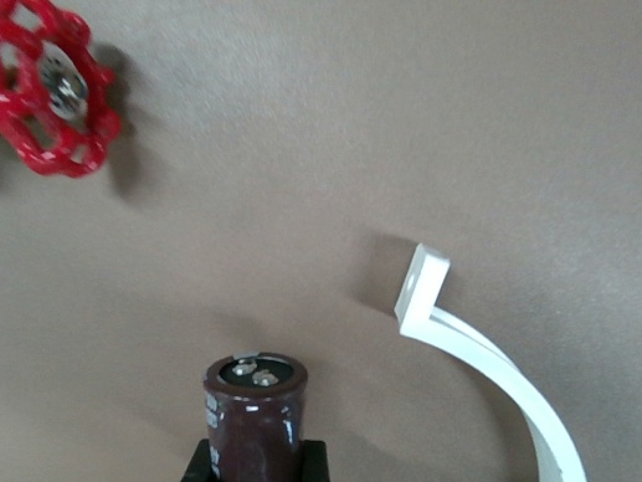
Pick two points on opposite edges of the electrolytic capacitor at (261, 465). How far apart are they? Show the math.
True size ~ 2.6 cm
Edges: (211, 465), (301, 465)
Size in the image = 301 - 211 = 90 px
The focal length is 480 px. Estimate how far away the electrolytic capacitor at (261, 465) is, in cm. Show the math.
Distance from the camera = focal length * true size / size in the image = 480 * 2.6 / 90 = 13.9 cm
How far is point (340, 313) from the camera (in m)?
0.174
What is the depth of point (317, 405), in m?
0.182
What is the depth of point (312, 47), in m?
0.156
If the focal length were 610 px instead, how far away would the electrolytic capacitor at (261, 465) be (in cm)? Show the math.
Distance from the camera = focal length * true size / size in the image = 610 * 2.6 / 90 = 17.6 cm
